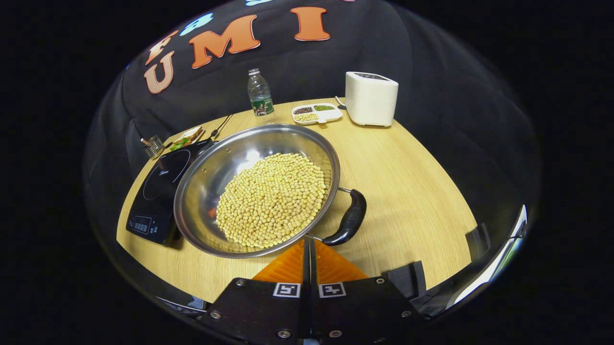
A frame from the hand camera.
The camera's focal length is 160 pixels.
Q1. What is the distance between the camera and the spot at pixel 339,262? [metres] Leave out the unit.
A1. 0.096

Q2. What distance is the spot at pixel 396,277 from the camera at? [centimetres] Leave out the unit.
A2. 12.3

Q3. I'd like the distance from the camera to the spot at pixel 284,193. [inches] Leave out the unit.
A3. 9.4

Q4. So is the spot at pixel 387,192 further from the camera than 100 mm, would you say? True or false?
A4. true

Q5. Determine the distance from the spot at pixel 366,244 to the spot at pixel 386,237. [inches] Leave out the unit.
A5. 1.3

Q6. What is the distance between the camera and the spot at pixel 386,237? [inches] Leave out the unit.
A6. 7.1

